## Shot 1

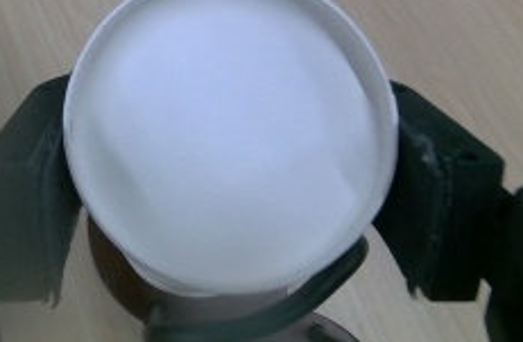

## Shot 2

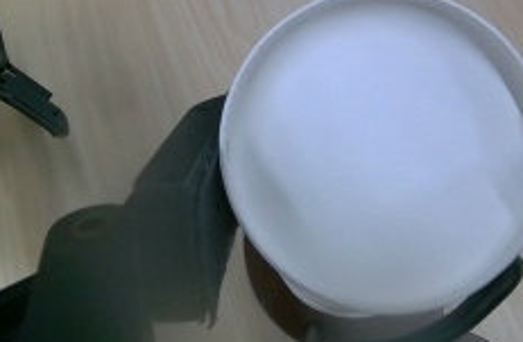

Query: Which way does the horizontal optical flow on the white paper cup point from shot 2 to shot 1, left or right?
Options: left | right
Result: left
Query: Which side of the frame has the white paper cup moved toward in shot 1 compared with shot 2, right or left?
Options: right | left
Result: left
